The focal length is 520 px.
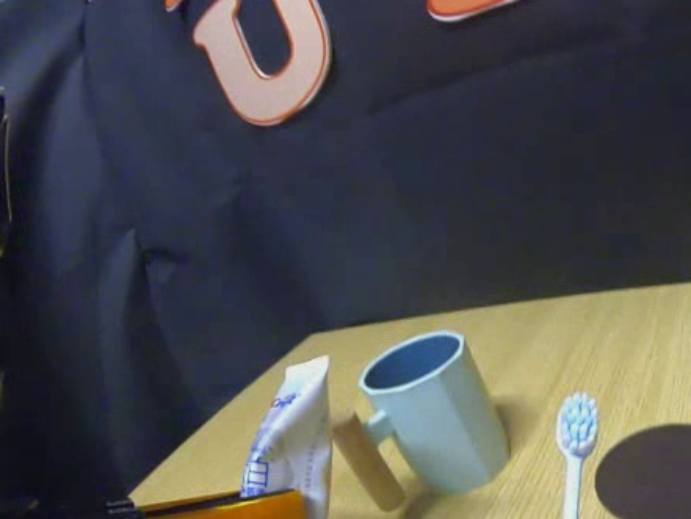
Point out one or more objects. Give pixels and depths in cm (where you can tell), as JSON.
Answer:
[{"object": "cup", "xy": [433, 413], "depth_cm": 28.4}, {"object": "dark round coaster", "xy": [671, 474], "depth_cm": 21.9}, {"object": "white toothbrush", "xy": [569, 513]}]

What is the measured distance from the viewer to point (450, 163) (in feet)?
1.841

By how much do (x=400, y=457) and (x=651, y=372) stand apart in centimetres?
22.1

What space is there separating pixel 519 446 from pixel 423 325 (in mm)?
372

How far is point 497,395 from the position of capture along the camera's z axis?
0.409 m

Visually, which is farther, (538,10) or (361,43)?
(361,43)

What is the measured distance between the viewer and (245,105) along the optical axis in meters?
0.735

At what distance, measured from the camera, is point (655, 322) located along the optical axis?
41.5 cm

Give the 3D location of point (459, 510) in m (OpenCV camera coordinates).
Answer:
(0.066, 0.183, 0.282)

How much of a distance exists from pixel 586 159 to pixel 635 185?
57 millimetres

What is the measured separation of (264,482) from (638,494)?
0.210 m

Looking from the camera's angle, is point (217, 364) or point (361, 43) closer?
point (361, 43)

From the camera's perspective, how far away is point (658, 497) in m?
0.207

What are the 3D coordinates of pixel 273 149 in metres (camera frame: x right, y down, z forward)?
(-0.119, -0.187, 0.739)

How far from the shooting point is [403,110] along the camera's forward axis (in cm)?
56.5

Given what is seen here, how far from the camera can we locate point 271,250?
849mm

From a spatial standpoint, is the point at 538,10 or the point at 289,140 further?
the point at 289,140

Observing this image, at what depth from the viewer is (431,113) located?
54.3 cm
